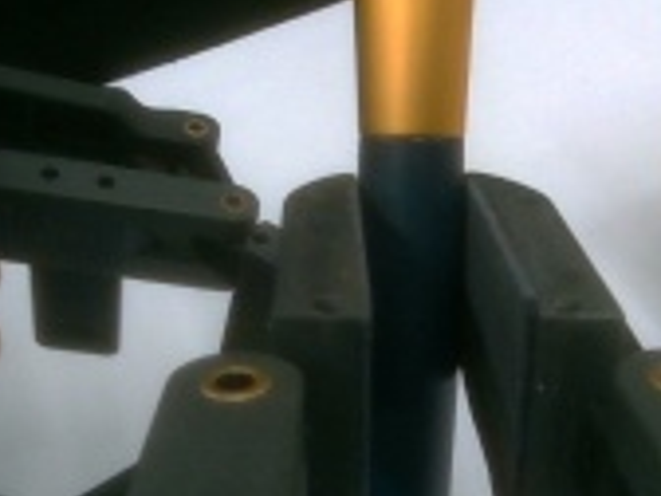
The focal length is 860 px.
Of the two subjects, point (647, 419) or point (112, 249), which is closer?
point (647, 419)

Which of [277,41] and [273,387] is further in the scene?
[277,41]

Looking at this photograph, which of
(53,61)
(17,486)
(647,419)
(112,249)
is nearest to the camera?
(647,419)

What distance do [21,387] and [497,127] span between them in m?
0.21

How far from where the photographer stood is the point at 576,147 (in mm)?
332

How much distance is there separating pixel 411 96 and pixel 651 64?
0.31 m

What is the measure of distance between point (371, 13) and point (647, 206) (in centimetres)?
24.3

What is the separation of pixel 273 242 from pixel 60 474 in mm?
165

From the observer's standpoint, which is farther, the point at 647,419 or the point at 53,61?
the point at 53,61

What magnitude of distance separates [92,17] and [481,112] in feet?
0.90

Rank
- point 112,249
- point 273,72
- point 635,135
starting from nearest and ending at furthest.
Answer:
point 112,249
point 635,135
point 273,72

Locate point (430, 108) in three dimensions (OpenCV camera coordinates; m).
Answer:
(0.010, -0.014, 0.085)

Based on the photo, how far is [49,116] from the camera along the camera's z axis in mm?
160

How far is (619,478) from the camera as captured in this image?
0.218ft

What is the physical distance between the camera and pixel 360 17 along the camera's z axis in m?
0.09

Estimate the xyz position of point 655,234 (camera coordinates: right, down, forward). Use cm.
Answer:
(11.1, -0.5, 29.2)

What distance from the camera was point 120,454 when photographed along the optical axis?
27.9cm

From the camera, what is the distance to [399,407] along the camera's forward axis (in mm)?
91

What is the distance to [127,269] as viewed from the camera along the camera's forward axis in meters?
0.15

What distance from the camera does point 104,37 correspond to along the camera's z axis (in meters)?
0.52

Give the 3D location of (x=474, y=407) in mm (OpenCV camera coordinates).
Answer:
(15, 16, 88)

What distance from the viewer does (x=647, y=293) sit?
0.906ft
